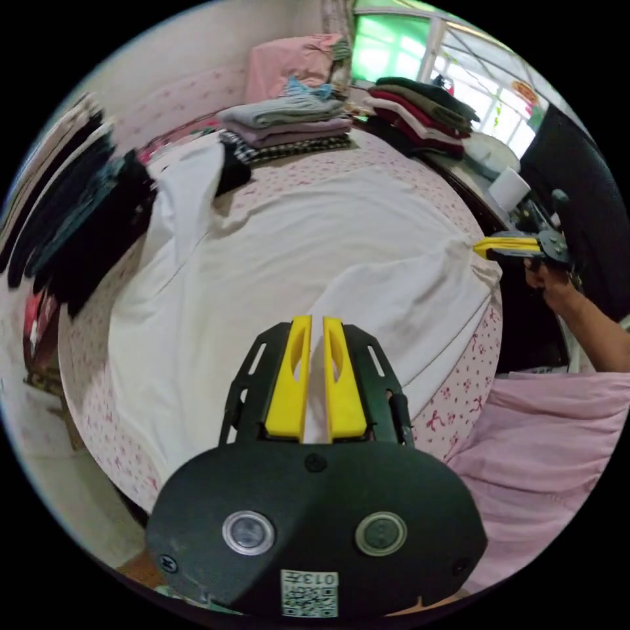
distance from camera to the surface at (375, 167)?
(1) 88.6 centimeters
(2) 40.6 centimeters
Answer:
2
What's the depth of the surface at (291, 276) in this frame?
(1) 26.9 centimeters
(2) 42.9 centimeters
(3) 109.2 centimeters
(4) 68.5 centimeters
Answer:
1
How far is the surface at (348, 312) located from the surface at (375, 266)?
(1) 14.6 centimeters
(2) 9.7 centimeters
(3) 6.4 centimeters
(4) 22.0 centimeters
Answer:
2
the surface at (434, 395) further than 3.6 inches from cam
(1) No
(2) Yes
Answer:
2
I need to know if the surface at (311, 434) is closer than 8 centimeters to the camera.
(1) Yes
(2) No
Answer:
2
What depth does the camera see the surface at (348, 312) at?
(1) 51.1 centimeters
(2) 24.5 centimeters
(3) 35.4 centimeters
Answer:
2
